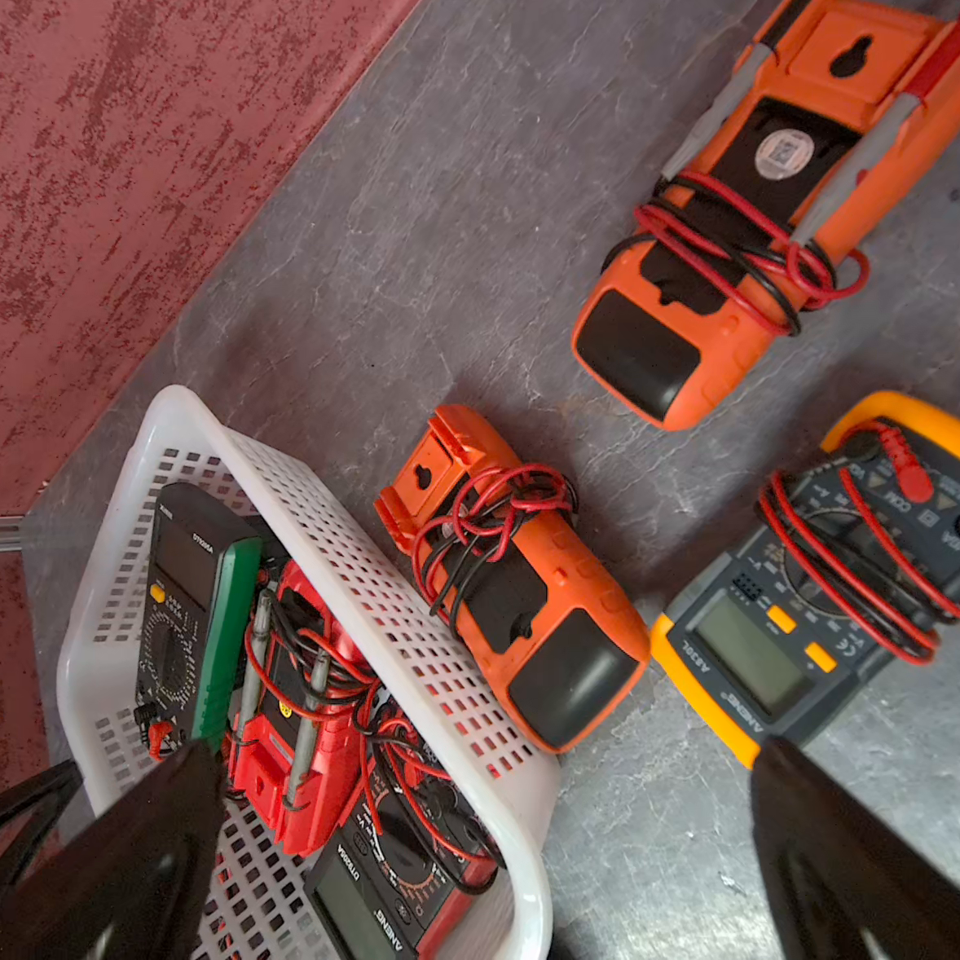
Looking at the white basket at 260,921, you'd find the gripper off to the right in this shot.
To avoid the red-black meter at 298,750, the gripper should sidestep right.
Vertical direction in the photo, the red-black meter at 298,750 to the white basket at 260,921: down.
